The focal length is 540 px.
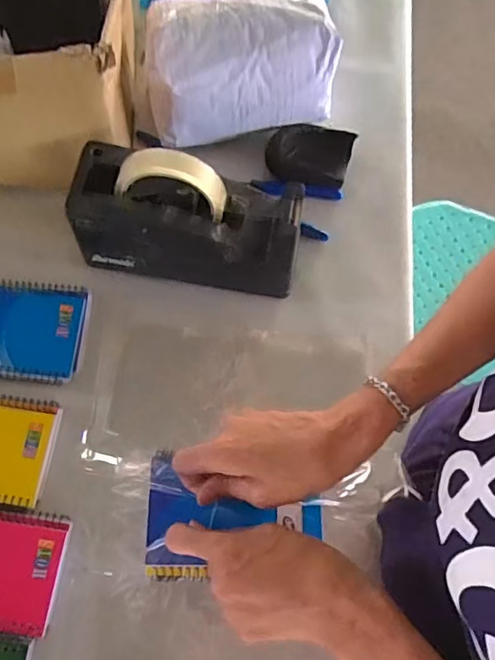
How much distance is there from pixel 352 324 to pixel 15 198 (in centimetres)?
35.8

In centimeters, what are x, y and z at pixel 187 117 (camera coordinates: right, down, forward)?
(-5.8, -20.2, 54.4)

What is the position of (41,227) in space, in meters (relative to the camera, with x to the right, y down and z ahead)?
(-0.205, -0.100, 0.546)

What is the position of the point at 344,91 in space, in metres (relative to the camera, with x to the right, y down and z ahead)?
(0.106, -0.261, 0.637)

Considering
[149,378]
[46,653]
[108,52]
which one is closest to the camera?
[46,653]

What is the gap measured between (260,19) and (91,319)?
31.1 cm

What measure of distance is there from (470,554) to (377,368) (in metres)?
0.240

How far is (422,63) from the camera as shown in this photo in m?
1.724

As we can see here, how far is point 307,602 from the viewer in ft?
1.045

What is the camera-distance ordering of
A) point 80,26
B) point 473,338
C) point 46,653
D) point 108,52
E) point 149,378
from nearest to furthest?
point 473,338, point 46,653, point 108,52, point 149,378, point 80,26

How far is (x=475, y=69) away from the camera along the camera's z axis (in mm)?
1682

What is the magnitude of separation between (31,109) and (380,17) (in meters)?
0.451

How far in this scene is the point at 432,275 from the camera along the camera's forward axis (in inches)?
33.39

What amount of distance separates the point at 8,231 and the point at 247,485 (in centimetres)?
35.9

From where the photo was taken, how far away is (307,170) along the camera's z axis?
1.873ft

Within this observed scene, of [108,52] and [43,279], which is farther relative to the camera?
[43,279]

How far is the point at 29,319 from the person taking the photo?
495 mm

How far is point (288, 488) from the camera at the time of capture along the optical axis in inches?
13.61

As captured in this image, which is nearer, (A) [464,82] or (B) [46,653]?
(B) [46,653]

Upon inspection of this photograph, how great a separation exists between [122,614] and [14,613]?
83 millimetres

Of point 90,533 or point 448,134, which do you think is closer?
point 90,533

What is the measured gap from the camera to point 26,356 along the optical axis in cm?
48.4

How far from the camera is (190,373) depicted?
0.506 metres
